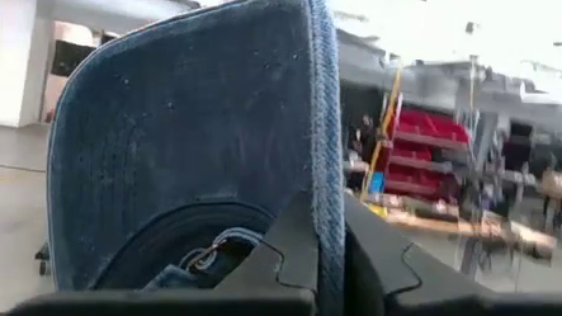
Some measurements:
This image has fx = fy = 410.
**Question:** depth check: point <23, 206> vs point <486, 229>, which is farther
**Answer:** Point <23, 206>.

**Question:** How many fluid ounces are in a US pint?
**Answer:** 16 fluid ounces

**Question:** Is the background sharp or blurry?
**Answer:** Blurry

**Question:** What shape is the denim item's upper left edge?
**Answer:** Curved and rounded

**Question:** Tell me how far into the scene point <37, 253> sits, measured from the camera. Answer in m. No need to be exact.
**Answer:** 2.6 m.

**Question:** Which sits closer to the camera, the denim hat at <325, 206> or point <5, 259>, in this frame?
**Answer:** The denim hat at <325, 206>.

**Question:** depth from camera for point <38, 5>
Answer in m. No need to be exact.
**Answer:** 4.8 m.

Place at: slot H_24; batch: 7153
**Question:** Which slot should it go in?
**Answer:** H_24

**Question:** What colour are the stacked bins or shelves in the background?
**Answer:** They are red.

